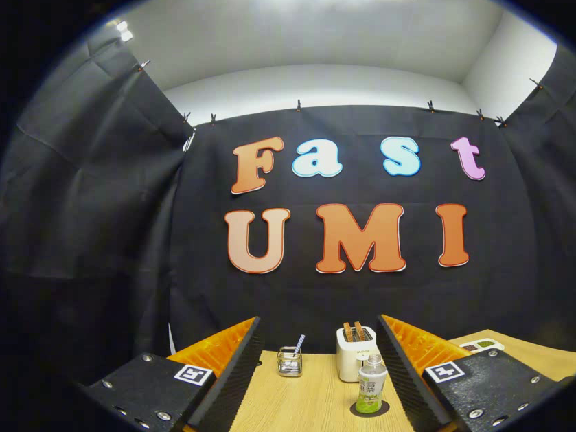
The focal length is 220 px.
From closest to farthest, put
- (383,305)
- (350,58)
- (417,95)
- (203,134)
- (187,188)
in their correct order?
1. (383,305)
2. (187,188)
3. (203,134)
4. (417,95)
5. (350,58)

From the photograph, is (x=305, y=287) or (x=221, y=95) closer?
(x=305, y=287)

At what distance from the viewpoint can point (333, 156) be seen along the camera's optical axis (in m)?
0.99

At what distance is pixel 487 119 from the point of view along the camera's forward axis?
91.1cm

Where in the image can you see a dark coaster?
(384, 408)

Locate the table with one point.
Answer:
(301, 417)

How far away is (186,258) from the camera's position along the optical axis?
95.3 cm

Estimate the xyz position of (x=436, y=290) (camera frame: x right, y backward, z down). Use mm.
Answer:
(567, -690, 330)

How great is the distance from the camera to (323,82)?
181.9 centimetres

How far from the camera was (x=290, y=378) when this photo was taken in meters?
0.50

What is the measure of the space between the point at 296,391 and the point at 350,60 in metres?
3.06

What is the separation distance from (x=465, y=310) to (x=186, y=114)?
2.01 metres

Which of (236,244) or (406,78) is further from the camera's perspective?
(406,78)

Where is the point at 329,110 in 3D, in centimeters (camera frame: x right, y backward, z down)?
(21.2, -113.9, -69.6)

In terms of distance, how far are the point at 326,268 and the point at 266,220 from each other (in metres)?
0.33

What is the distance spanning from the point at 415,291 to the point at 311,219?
52.7cm

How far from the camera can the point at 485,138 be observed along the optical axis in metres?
0.87

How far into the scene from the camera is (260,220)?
0.94 m

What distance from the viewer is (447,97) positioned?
62.04 inches
